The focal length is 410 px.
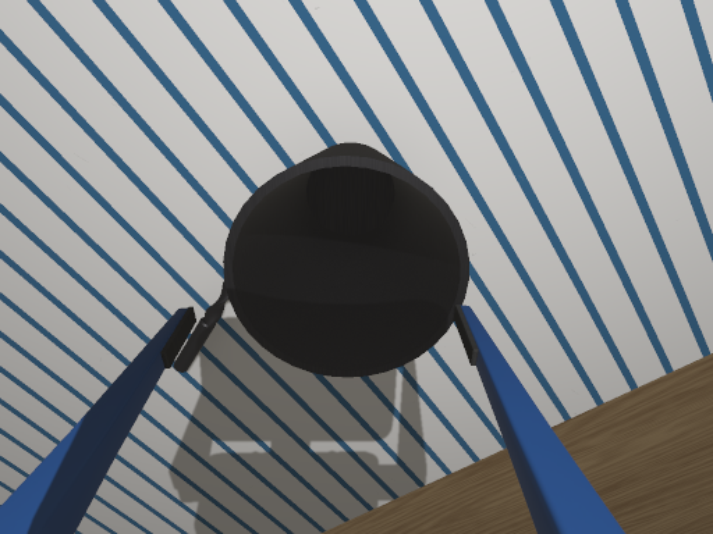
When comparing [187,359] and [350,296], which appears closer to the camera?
[350,296]

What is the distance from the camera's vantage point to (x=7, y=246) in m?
0.253

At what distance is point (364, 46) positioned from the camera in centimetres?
20.7

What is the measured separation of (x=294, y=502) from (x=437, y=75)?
346 mm

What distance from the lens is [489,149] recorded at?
9.01 inches

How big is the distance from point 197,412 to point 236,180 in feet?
0.601

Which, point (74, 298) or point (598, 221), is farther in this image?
point (74, 298)

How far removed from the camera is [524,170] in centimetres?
23.4

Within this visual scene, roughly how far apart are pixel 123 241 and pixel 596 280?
0.978 feet

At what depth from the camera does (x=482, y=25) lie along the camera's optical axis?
8.02 inches

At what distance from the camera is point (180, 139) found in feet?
0.743

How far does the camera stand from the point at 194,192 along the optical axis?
239 mm

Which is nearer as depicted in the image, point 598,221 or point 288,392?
point 598,221

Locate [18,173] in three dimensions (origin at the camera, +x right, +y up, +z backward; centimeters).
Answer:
(-19.2, 5.4, -23.4)

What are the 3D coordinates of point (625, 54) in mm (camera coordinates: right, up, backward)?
(137, 108, -209)

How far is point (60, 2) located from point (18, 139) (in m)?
0.077

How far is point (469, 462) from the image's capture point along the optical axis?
333mm

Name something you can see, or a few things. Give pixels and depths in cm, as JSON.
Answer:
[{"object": "cup", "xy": [346, 264], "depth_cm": 21.6}]
